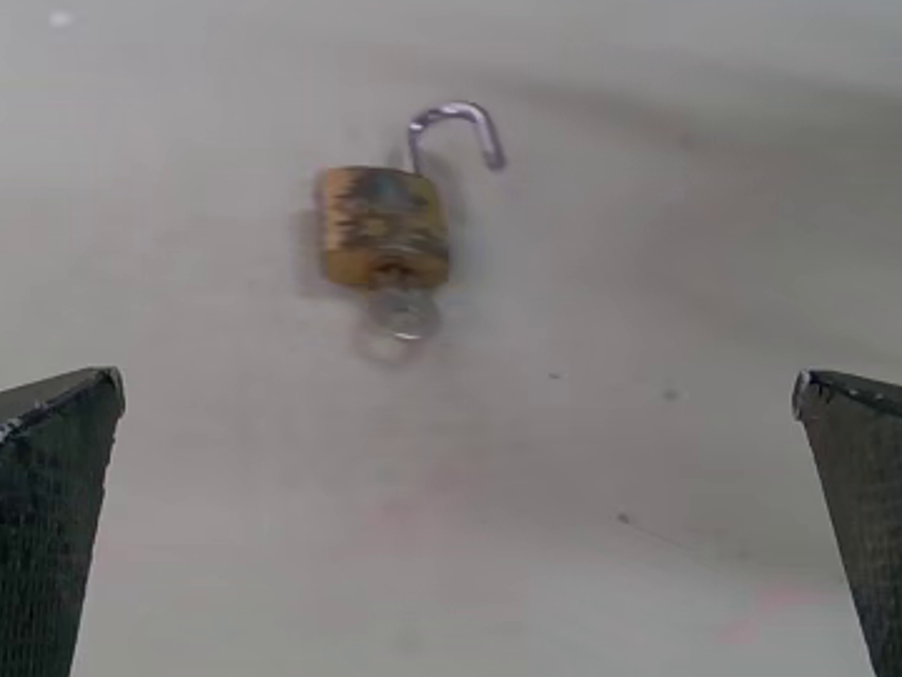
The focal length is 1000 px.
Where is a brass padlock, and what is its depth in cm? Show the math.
Pixel: (382, 241)
Endpoints: (324, 173), (446, 225)
Size in pixels = √((446 − 324)² + (225 − 173)²) = 133 px
Real size ≈ 2.5 cm
Depth = focal length × real size / size in pixels = 1000 × 2.5 / 133 = 18.8 cm
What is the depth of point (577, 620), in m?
0.129
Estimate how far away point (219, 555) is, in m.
0.122
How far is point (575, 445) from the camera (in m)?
0.152
